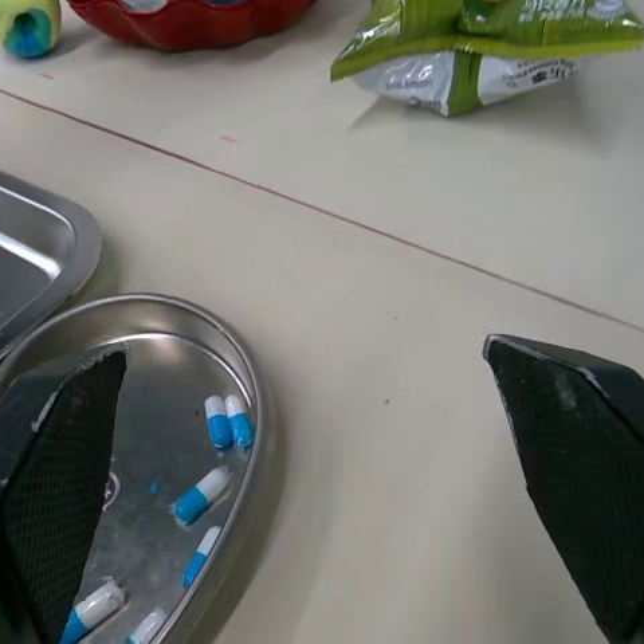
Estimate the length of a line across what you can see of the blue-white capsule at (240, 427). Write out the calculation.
Actual size ≈ 2.1 cm
Edge pixels: (233, 394), (245, 447)
Size in the image = √((245 − 233)² + (447 − 394)²) = 54 px
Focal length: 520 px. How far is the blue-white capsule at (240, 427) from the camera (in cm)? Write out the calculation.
Depth = focal length × actual size ÷ size in the image = 520 × 2.1 ÷ 54 = 20.2 cm
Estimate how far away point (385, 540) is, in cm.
16.4
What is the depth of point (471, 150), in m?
0.296
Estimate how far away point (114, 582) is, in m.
0.164
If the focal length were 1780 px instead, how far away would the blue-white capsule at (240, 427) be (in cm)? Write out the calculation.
Depth = focal length × actual size ÷ size in the image = 1780 × 2.1 ÷ 54 = 69.2 cm
